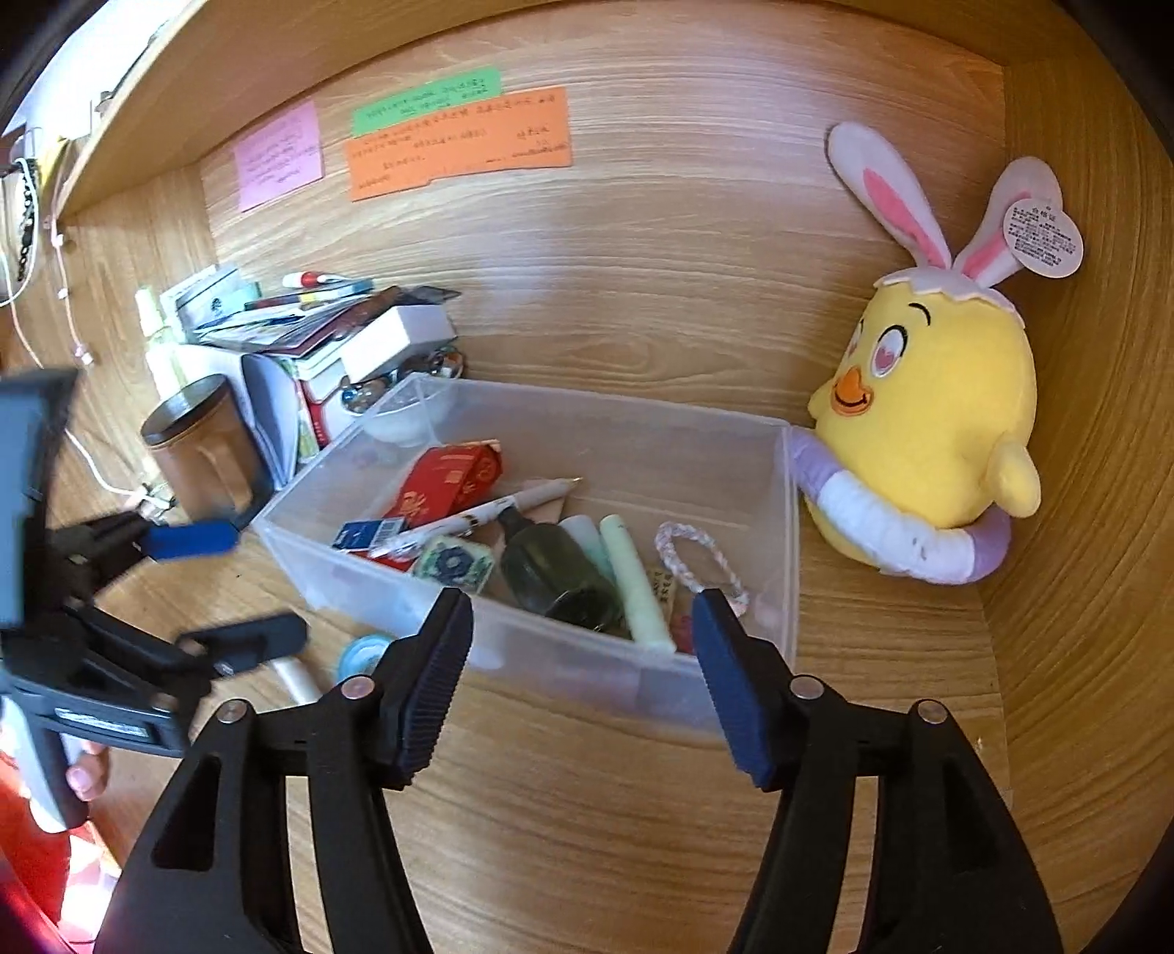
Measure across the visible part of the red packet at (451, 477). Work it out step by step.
True span ≈ 7.6 cm
Opposite edges: (396, 498), (500, 459)
Span in the image = √((500 - 396)² + (498 - 459)²) = 111 px
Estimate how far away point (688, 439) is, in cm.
26.5
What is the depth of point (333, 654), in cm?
22.3
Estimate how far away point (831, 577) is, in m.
0.241
